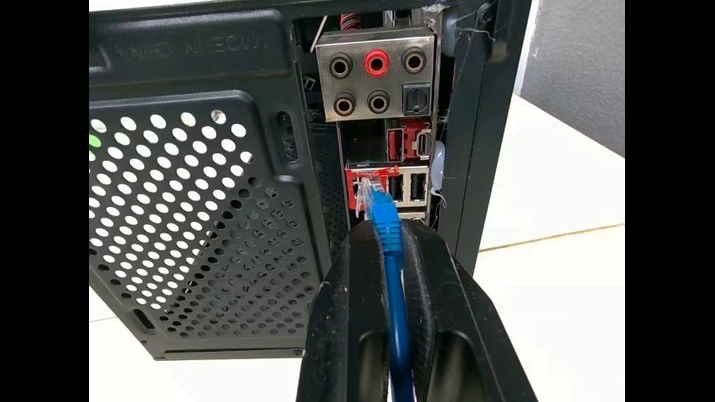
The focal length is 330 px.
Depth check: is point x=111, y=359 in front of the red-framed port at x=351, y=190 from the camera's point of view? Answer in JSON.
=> {"answer": false}
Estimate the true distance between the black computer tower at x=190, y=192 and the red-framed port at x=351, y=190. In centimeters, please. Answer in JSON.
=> {"answer_cm": 6.4}
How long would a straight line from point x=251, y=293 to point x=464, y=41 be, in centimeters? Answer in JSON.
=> {"answer_cm": 14.4}
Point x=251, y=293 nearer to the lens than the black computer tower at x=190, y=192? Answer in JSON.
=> {"answer": false}
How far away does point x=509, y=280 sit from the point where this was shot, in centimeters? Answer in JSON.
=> {"answer_cm": 23.1}
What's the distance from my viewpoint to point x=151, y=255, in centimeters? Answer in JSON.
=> {"answer_cm": 15.1}
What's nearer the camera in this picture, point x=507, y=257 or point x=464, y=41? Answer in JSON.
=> {"answer": "point x=464, y=41"}
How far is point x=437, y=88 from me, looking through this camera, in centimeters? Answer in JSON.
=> {"answer_cm": 11.2}
